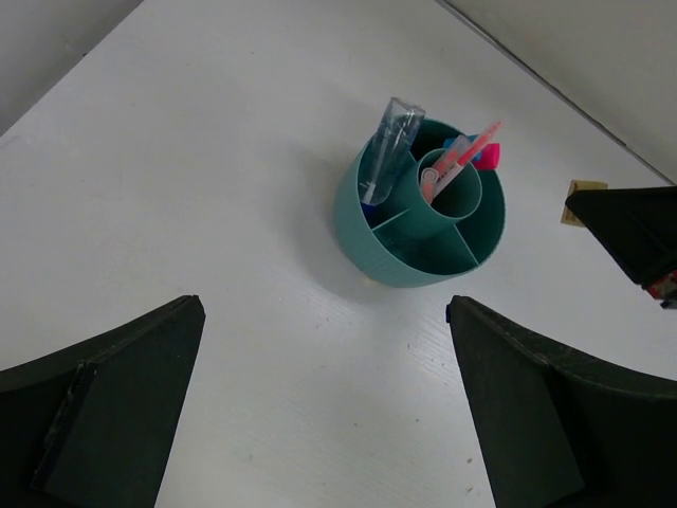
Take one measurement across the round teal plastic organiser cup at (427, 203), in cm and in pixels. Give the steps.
Actual size: about 16.2 cm
Edge pixels: (337, 239), (496, 176)
Size in pixels = sqrt((496 - 337)^2 + (239 - 176)^2) = 171 px
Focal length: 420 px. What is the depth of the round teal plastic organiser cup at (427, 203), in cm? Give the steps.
Distance from the camera = focal length * actual size / size in pixels = 420 * 16.2 / 171 = 39.8 cm
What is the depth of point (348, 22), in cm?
49.4
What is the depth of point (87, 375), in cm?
8.3
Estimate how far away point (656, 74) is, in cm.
52.4
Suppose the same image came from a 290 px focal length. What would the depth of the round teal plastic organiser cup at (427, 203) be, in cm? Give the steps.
Distance from the camera = focal length * actual size / size in pixels = 290 * 16.2 / 171 = 27.5 cm
